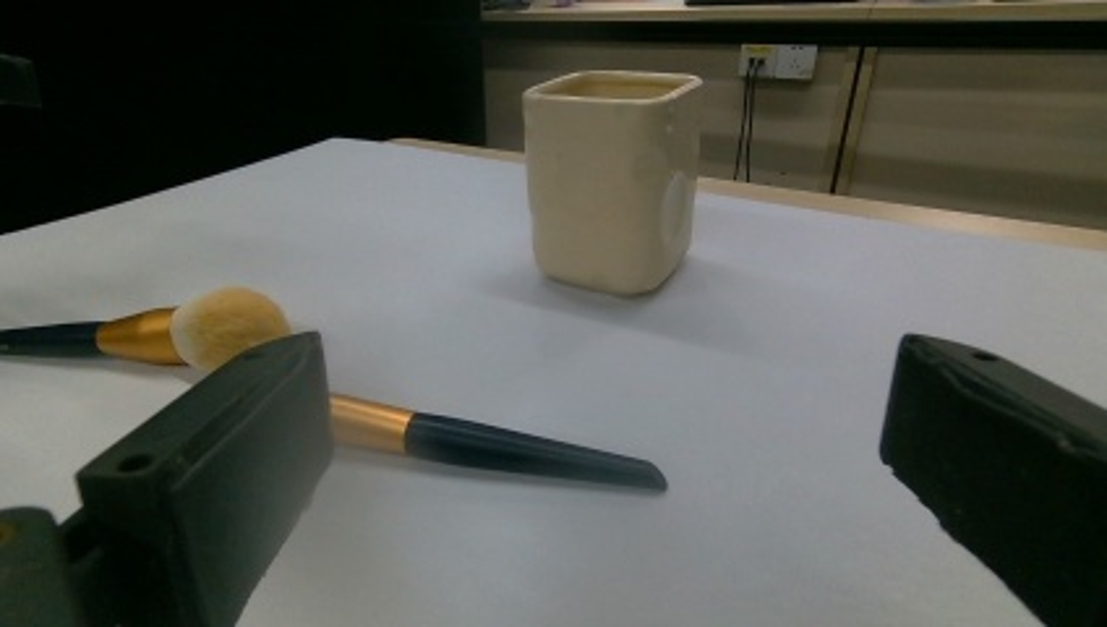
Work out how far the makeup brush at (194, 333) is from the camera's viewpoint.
25.4 cm
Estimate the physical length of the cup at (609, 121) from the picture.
13.4 cm
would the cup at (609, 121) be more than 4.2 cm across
Yes
